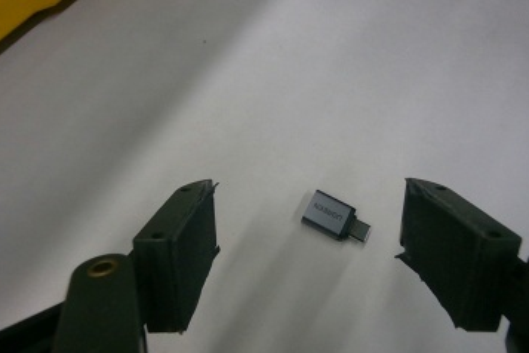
Sanity check: how long is the small grey USB adapter really in cm? Number only.
Answer:
2.7
What would you say the width of the small grey USB adapter is in cm? Number only.
Answer:
1.4
Depth reading at the small grey USB adapter in cm? Number only.
Answer:
12.8
